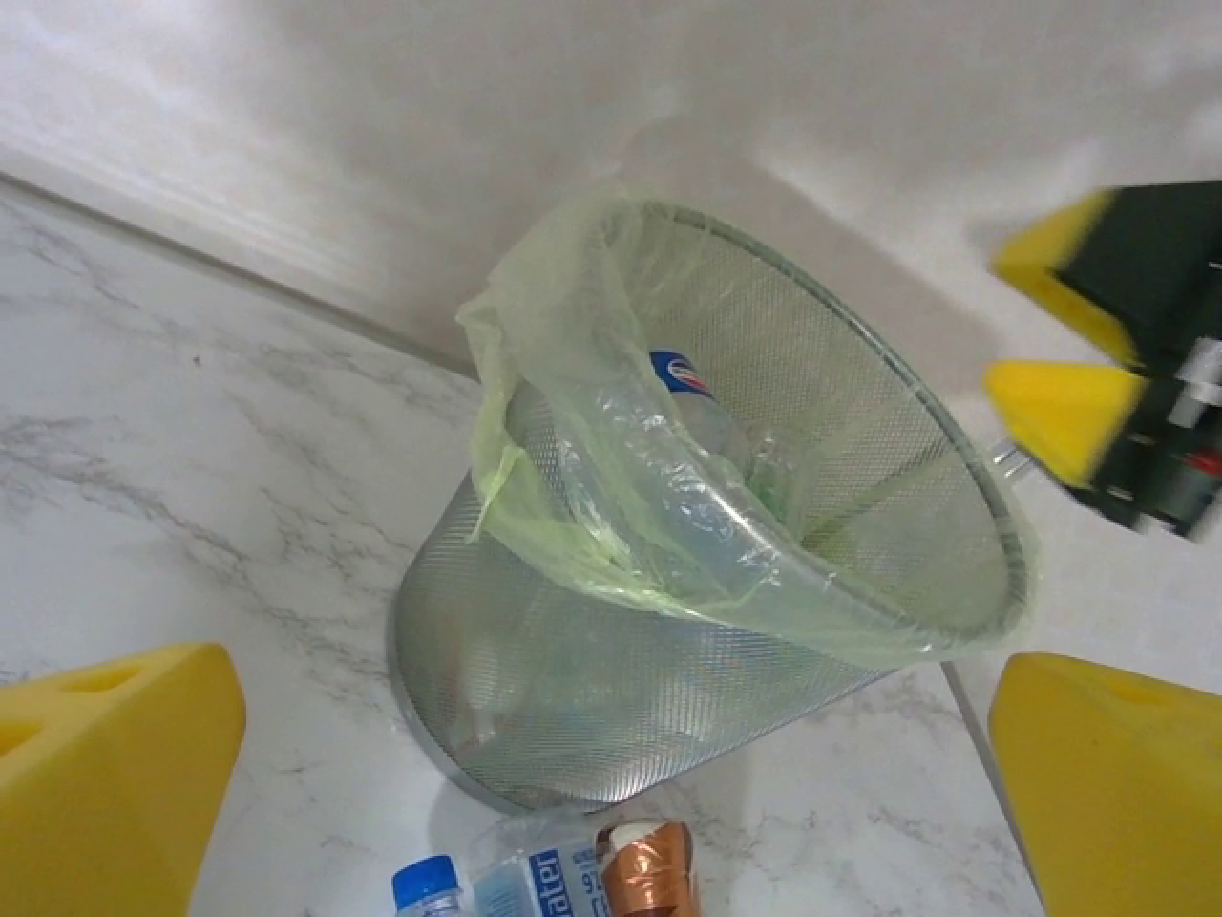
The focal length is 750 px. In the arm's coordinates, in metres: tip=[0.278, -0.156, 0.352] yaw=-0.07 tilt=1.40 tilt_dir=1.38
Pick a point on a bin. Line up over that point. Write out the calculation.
Bin: at (573, 707)
Spot straight below the gripper: below the picture
Gap right in the picture ≈ 0.116 m
Gap up in the picture ≈ 0.134 m
Picture right, in the arm's axes = (cos(yaw), sin(yaw)) = (cos(-0.07), sin(-0.07)) = (0.998, -0.070)
Picture up, in the arm's axes = (-sin(yaw), cos(yaw)) = (0.070, 0.998)
Move = gap right × picture right + gap up × picture up = 0.116 × (0.998, -0.070) + 0.134 × (0.070, 0.998) = (0.125, 0.126) m
New position = tip + move = (0.278, -0.156) + (0.125, 0.126) = (0.403, -0.030) m
Length of the move = √(0.125² + 0.126²) = 0.177 m
Lined up already (within 0.02 m)? 0.177 ≥ 0.02, so no
